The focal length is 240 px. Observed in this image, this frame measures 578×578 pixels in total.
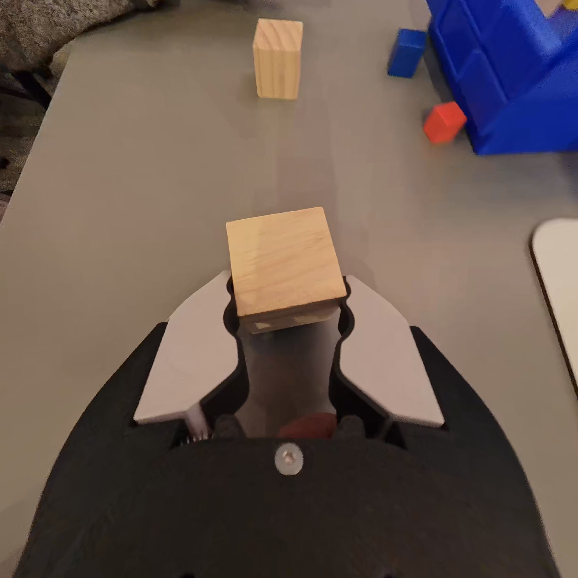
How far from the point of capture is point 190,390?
0.221 ft

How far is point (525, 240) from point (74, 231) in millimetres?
350

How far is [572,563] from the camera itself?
12.8 cm

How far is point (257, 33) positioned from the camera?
205mm

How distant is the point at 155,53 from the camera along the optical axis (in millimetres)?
253

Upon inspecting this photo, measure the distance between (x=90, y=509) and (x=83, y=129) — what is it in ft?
0.96

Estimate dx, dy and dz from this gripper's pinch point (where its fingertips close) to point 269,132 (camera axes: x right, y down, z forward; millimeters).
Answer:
(-18, -136, 77)

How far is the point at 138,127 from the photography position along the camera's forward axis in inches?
8.69

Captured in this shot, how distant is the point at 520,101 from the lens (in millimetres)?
164

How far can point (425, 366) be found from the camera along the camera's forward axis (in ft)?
0.25

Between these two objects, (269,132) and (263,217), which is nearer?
(263,217)

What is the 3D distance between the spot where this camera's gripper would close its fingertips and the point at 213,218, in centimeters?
9.1

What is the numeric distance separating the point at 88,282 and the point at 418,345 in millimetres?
210

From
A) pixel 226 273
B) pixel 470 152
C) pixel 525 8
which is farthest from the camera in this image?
pixel 470 152

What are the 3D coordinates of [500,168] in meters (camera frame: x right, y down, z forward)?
(0.186, -0.106, 0.213)

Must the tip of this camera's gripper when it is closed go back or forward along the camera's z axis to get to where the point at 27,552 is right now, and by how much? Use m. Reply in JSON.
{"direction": "back", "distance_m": 0.103}

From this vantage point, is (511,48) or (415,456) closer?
(415,456)

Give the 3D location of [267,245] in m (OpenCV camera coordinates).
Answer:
(-0.011, -0.021, 0.119)

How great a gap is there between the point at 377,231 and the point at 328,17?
282 millimetres

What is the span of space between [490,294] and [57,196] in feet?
1.12

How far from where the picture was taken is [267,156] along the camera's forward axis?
0.21 metres

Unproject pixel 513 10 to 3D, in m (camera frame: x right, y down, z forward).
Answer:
(0.147, -0.182, 0.158)

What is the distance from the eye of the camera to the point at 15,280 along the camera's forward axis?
6.80 inches

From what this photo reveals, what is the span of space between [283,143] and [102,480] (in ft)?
0.80

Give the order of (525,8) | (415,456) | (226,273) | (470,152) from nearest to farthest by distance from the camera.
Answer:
1. (415,456)
2. (226,273)
3. (525,8)
4. (470,152)

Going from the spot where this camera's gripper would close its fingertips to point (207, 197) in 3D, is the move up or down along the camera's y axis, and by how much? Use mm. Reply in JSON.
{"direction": "up", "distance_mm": 68}

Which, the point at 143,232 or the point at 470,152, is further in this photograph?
the point at 470,152
